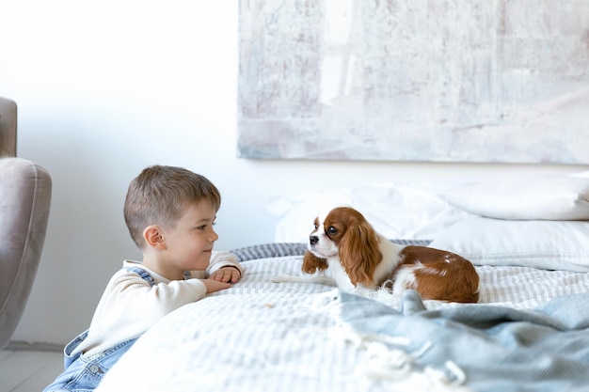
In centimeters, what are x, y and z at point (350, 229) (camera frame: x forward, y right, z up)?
(147, 12, -7)

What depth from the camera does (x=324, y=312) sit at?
1.01 meters

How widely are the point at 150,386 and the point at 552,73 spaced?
217cm

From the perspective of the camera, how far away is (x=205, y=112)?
272 centimetres

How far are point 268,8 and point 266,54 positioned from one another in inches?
6.9

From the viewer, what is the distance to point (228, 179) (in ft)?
8.93

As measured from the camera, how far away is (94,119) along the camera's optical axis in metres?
2.77

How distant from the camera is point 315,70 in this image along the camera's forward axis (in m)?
2.62

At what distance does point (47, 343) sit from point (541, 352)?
98.2 inches

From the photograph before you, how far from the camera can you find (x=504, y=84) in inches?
99.9

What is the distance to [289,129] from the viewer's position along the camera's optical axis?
2.65 meters

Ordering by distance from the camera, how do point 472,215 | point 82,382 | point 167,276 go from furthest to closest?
1. point 472,215
2. point 167,276
3. point 82,382

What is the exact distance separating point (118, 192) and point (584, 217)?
1.78 m

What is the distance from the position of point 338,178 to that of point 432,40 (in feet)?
2.09

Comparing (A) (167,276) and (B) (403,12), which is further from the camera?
(B) (403,12)

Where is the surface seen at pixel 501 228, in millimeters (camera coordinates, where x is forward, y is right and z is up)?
(1885, 581, -92)

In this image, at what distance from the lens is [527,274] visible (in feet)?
5.56

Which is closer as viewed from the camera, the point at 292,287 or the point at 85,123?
the point at 292,287

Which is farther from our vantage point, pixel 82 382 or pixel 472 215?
pixel 472 215

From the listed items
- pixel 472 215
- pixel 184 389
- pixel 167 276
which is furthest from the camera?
pixel 472 215

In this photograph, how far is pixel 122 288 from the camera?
133 centimetres

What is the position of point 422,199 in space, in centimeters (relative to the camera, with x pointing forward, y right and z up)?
(236, 45, -1)

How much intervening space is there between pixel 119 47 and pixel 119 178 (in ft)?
1.75
